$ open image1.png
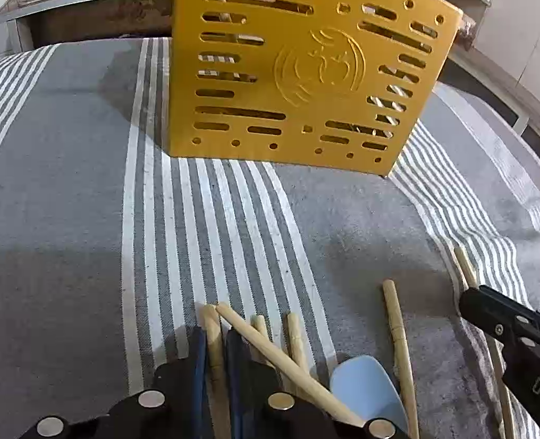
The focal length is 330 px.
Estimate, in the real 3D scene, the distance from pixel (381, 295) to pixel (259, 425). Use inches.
3.9
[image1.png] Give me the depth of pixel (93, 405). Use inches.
3.5
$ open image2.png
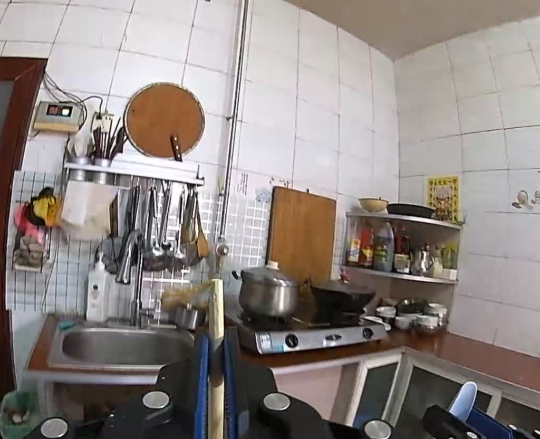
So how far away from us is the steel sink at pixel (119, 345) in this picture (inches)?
37.7
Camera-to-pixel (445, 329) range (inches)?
66.2
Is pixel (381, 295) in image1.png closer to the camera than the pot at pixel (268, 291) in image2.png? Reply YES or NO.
YES
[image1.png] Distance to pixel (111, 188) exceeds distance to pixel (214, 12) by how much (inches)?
1.2
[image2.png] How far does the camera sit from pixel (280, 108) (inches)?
67.3
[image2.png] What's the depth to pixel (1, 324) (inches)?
38.2
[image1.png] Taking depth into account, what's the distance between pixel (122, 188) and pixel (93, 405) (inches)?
4.2
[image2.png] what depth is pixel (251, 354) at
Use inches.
41.2
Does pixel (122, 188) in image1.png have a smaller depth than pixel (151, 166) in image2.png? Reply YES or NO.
YES
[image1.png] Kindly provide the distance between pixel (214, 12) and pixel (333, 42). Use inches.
2.3
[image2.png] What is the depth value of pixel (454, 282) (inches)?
66.6
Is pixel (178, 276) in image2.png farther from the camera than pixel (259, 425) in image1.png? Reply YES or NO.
YES
